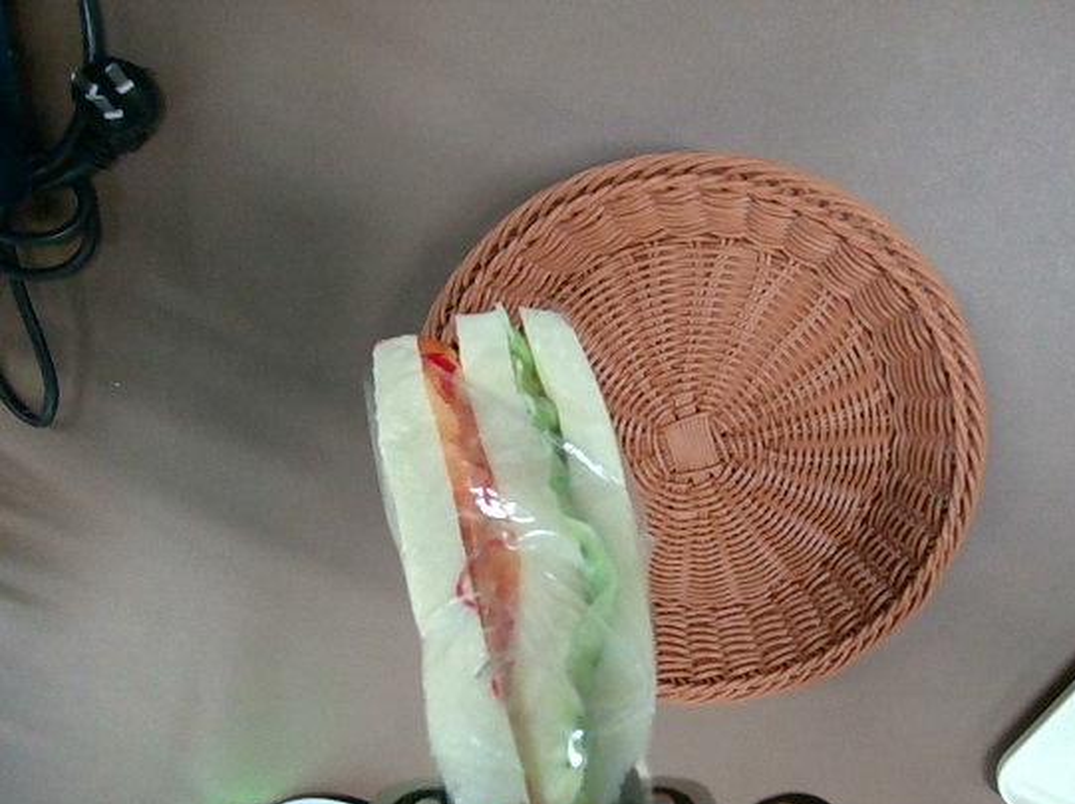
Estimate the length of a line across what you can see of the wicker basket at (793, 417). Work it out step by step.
Real size ≈ 27.9 cm
Opposite edges: (594, 168), (892, 630)
Size in the image = √((892 − 594)² + (630 − 168)²) = 550 px
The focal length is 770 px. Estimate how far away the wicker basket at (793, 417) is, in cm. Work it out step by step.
Distance = focal length × real size ÷ size in the image = 770 × 27.9 ÷ 550 = 39.1 cm
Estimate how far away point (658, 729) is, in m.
0.530
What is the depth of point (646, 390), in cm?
42.3
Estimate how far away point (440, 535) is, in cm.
11.5
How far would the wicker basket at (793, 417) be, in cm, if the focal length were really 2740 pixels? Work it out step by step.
Distance = focal length × real size ÷ size in the image = 2740 × 27.9 ÷ 550 = 139.0 cm
